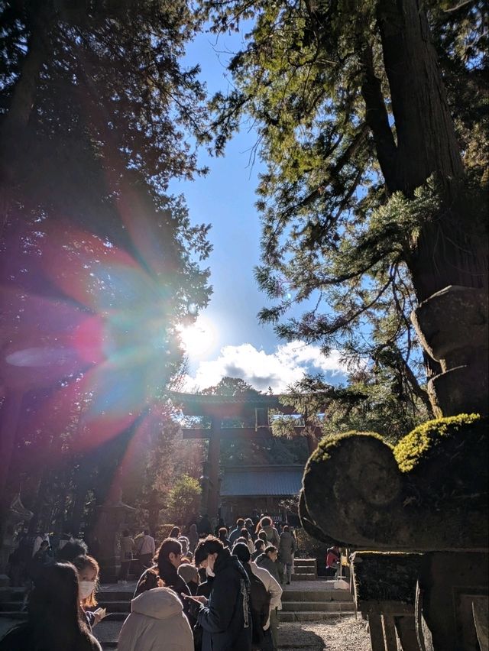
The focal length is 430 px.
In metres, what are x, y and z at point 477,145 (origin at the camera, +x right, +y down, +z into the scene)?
(1.63, -1.26, 3.02)

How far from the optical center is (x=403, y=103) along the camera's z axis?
2734 millimetres

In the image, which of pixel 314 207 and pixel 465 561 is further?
pixel 314 207

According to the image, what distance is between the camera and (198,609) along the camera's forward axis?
3574 mm

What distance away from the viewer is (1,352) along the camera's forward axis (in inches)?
371

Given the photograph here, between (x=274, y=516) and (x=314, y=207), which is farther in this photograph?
(x=274, y=516)

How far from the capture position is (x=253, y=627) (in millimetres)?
3641

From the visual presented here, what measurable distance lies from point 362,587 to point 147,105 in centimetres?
1020

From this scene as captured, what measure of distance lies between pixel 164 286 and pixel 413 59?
956 cm

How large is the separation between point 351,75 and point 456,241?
2.51 metres

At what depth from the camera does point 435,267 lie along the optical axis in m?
2.23

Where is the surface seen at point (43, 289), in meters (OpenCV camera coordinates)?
(-4.58, -0.83, 9.88)

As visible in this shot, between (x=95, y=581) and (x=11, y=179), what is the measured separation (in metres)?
6.65

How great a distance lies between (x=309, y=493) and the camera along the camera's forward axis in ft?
3.94

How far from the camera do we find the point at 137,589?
132 inches

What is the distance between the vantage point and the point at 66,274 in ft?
33.8

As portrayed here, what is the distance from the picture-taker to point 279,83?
393 centimetres

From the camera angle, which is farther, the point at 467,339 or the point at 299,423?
the point at 299,423

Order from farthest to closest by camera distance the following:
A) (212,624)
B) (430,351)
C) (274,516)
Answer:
(274,516)
(212,624)
(430,351)

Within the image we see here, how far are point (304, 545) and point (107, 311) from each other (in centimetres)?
1287

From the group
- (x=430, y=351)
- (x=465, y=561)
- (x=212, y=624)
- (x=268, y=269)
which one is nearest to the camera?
(x=465, y=561)

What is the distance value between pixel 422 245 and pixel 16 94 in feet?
27.7

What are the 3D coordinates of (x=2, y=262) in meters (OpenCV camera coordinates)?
(-4.98, -1.30, 8.90)
